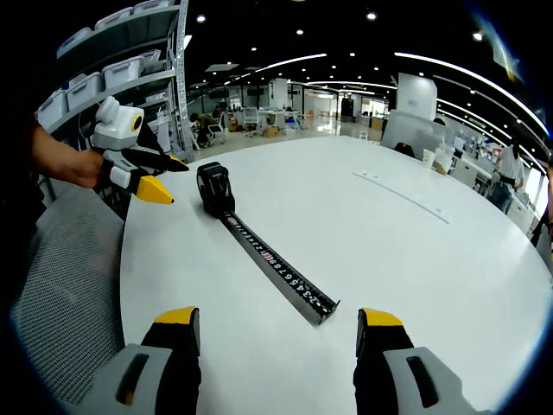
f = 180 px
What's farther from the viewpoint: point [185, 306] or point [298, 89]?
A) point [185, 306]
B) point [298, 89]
B) point [298, 89]
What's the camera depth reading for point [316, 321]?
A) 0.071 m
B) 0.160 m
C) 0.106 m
B) 0.160 m
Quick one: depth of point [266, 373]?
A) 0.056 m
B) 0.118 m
B) 0.118 m
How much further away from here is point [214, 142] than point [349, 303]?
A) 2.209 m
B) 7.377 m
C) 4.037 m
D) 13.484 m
C) 4.037 m
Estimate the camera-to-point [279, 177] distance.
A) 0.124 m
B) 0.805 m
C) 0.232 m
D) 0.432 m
D) 0.432 m
